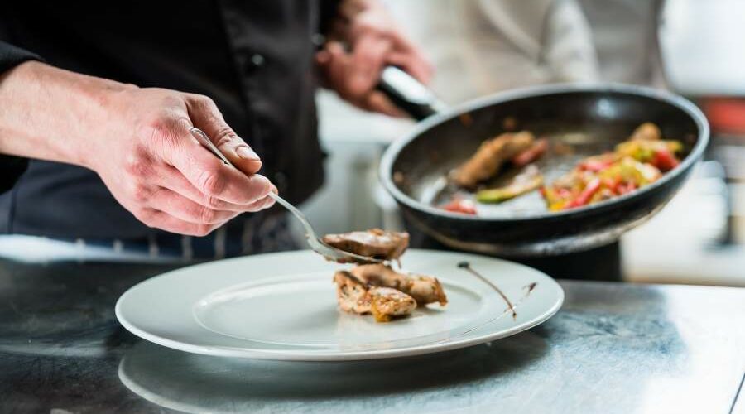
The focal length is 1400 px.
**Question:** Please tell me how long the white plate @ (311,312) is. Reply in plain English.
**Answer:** About 293 mm.

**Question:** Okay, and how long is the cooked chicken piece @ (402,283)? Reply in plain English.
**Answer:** About 66 mm, I think.

